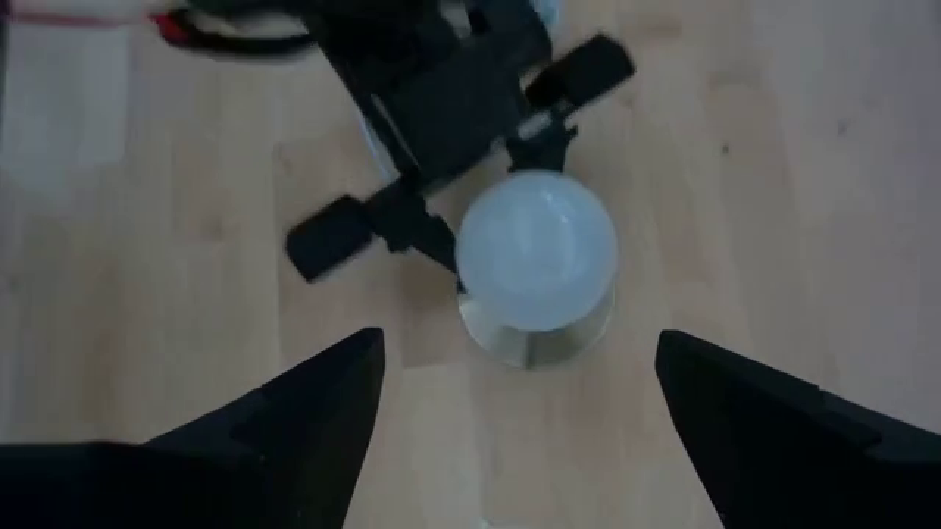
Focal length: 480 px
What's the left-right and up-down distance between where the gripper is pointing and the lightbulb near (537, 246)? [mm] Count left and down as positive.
-13, -1
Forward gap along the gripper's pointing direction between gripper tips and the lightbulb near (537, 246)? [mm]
70
